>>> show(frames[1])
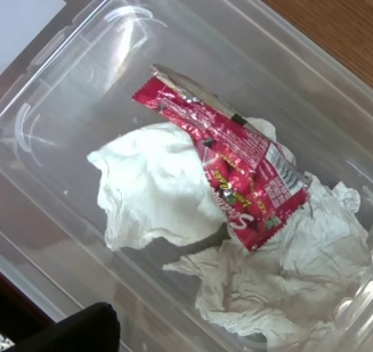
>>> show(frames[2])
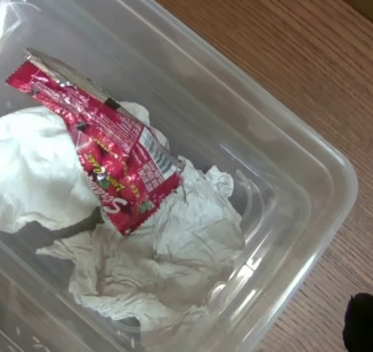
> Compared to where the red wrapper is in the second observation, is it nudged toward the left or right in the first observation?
Right.
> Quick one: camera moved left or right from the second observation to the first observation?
Left.
